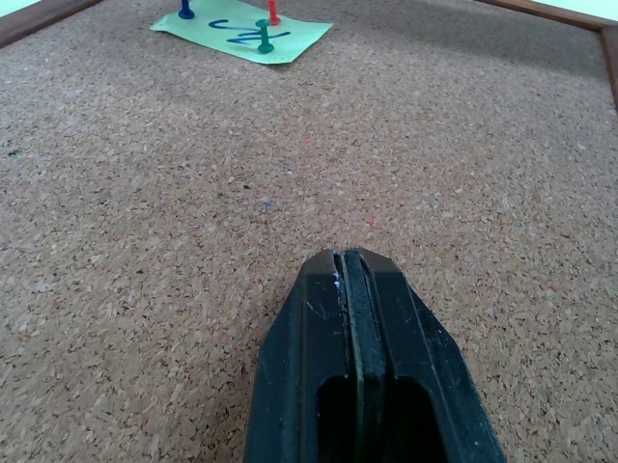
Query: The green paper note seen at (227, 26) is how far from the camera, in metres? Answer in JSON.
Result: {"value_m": 0.192}
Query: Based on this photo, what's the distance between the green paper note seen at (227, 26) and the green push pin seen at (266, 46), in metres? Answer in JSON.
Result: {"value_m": 0.032}
